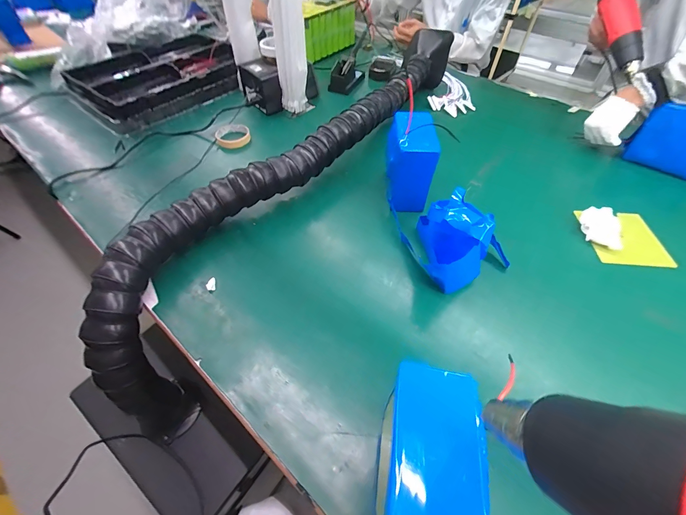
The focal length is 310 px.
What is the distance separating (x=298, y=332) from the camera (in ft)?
1.564

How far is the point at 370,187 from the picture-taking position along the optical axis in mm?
719

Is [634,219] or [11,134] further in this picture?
[11,134]

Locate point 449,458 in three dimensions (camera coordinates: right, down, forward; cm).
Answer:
(8.7, 16.4, 25.1)

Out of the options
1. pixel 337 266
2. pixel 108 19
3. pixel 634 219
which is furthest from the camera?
pixel 108 19

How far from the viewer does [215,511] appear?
55.4 cm

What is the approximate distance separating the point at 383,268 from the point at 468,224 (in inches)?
6.55

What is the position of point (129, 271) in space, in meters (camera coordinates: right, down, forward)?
(-0.332, 0.022, 0.476)

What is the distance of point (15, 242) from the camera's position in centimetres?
157.6

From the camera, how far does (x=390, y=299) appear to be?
515mm

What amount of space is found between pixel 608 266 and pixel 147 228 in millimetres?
818

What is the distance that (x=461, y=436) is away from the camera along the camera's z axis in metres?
0.260

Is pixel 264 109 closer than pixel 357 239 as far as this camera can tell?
No

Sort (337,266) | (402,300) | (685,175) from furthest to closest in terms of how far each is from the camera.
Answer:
(685,175) > (337,266) > (402,300)

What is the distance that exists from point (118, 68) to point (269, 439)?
3.405ft

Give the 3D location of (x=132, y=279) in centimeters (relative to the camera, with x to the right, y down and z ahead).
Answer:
(-32.8, 3.4, 47.8)

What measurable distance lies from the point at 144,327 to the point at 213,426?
29.7 cm

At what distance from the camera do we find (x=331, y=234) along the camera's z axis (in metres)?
0.623

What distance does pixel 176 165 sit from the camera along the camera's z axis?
737 mm

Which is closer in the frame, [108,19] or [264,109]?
[264,109]

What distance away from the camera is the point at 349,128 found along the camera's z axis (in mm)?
671

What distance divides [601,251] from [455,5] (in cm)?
118.2

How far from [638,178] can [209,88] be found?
1159 millimetres
